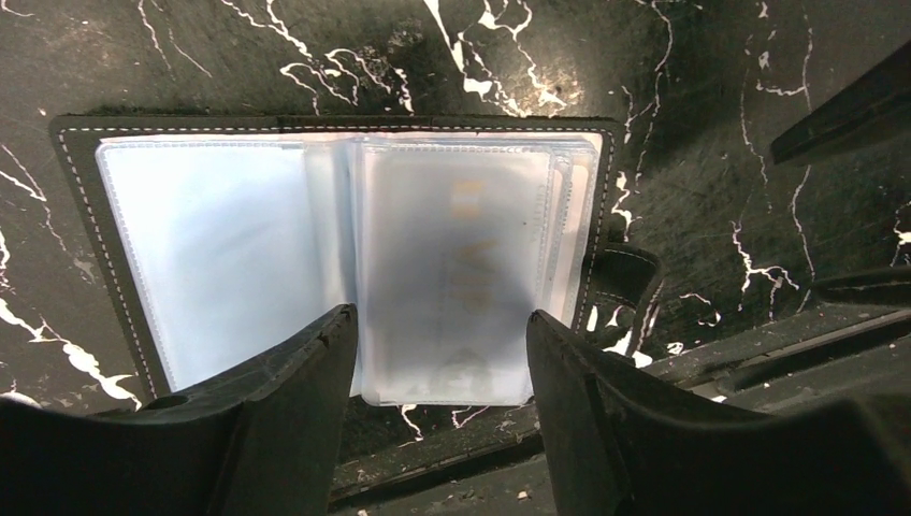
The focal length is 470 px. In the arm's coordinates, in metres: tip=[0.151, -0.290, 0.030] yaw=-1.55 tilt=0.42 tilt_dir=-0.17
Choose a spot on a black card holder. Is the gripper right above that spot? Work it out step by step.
Black card holder: at (101, 204)
Spot straight below the gripper: (438, 311)
Error right in the picture ≈ -0.096 m
Error up in the picture ≈ 0.038 m
Picture right, in the arm's axes = (cos(yaw), sin(yaw)) = (cos(-1.55), sin(-1.55)) = (0.021, -1.000)
Picture up, in the arm's axes = (-sin(yaw), cos(yaw)) = (1.000, 0.021)
Move = error right · picture right + error up · picture up = -0.096 · (0.021, -1.000) + 0.038 · (1.000, 0.021) = (0.036, 0.097) m
Target = tip + move = (0.151, -0.290) + (0.036, 0.097) = (0.187, -0.193) m
Length of the move = √(0.036² + 0.097²) = 0.103 m
Lined up (within 0.02 m)? 0.103 ≥ 0.02, so no
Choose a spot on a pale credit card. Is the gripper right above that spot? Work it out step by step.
Pale credit card: at (451, 258)
Spot straight below the gripper: (438, 311)
Error right in the picture ≈ 0.004 m
Error up in the picture ≈ 0.019 m
Picture right, in the arm's axes = (cos(yaw), sin(yaw)) = (cos(-1.55), sin(-1.55)) = (0.021, -1.000)
Picture up, in the arm's axes = (-sin(yaw), cos(yaw)) = (1.000, 0.021)
Move = error right · picture right + error up · picture up = 0.004 · (0.021, -1.000) + 0.019 · (1.000, 0.021) = (0.019, -0.004) m
Target = tip + move = (0.151, -0.290) + (0.019, -0.004) = (0.170, -0.294) m
Length of the move = √(0.019² + (-0.004)²) = 0.019 m
Lined up (within 0.02 m)? 0.019 < 0.02, so yes
